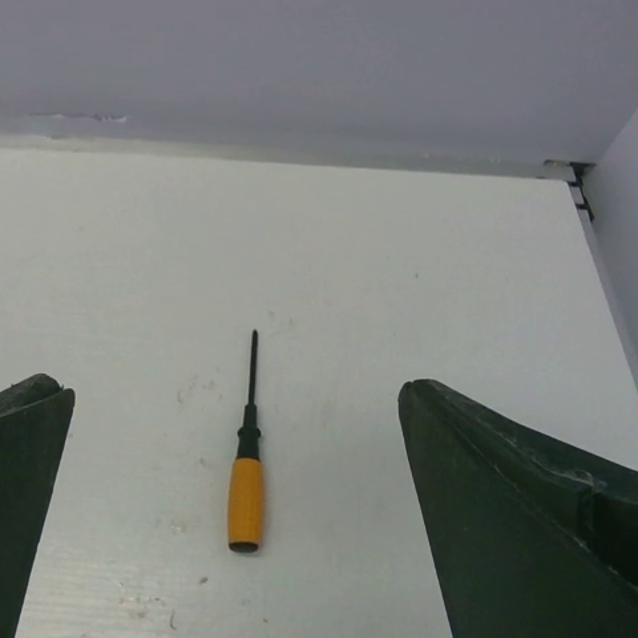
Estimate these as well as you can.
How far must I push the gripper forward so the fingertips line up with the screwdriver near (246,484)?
2.8 inches
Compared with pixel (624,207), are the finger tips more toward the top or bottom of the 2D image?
bottom
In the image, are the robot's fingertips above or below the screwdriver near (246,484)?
above
